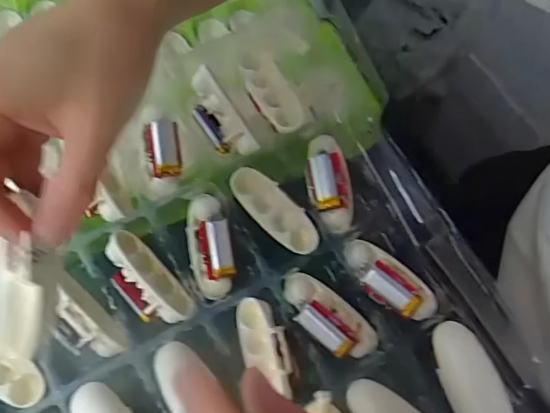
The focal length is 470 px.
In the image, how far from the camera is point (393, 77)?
3.516 feet

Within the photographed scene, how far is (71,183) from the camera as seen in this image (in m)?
0.174

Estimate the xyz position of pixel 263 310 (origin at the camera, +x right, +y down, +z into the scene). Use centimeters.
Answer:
(-0.7, 6.1, 27.3)

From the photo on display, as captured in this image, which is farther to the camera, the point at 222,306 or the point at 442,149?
the point at 442,149

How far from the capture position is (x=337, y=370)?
264 mm

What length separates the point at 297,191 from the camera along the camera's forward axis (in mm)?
302

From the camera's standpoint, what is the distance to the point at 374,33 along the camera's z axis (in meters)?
1.227

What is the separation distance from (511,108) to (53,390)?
0.869m

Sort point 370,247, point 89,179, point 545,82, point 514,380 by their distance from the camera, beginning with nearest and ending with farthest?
point 89,179 → point 514,380 → point 370,247 → point 545,82

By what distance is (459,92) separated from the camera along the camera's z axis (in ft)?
3.297

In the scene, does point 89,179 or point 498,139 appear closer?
point 89,179

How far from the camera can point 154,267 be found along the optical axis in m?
0.281

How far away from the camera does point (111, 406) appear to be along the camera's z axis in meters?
0.251

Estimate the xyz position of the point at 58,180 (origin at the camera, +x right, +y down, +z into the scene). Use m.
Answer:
(-0.081, -0.010, 0.175)

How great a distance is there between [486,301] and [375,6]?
3.134ft

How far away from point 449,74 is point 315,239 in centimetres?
86.1

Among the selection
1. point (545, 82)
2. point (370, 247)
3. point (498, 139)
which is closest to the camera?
point (370, 247)

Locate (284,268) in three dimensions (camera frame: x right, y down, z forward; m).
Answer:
(0.005, 0.037, 0.281)

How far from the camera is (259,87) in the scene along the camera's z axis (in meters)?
0.300

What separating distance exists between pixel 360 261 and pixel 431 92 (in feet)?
2.734

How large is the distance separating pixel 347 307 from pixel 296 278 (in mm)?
35

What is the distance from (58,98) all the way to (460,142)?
0.971m
